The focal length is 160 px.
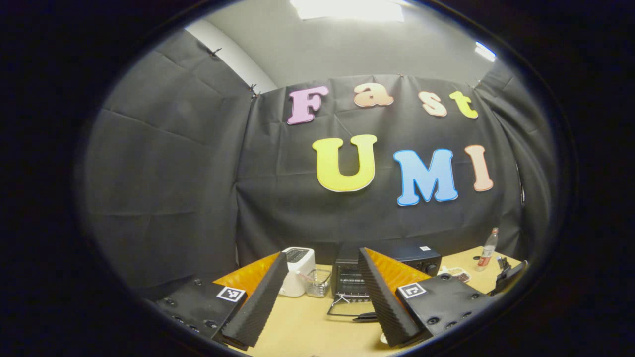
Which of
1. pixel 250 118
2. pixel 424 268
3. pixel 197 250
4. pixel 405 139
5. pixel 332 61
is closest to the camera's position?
pixel 424 268

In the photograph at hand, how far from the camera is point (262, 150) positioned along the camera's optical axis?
0.96 metres

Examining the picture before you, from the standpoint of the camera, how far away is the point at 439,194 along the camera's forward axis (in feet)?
2.13

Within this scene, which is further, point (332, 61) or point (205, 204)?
point (332, 61)

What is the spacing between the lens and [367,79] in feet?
3.05

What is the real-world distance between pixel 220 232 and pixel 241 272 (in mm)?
798

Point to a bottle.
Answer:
[487, 249]

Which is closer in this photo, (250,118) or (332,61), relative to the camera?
(250,118)

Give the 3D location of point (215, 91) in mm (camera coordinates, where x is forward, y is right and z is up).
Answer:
(745, -700, 696)

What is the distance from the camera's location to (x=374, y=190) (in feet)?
2.47

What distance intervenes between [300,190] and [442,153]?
0.85 meters

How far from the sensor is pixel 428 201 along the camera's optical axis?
661 millimetres

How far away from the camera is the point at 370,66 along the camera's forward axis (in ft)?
5.43

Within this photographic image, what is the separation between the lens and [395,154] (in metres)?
0.76

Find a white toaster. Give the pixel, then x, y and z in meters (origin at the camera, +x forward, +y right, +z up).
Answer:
(299, 266), at (0.468, -0.061, -0.330)

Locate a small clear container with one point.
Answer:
(319,282)

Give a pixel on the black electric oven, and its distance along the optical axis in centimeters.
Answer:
(349,271), 52.8 centimeters

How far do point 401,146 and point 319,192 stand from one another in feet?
1.77

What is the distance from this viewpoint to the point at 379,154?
0.79m

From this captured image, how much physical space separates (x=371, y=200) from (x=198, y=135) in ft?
3.30

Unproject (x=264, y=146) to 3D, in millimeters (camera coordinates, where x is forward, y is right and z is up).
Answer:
(966, -349, 259)
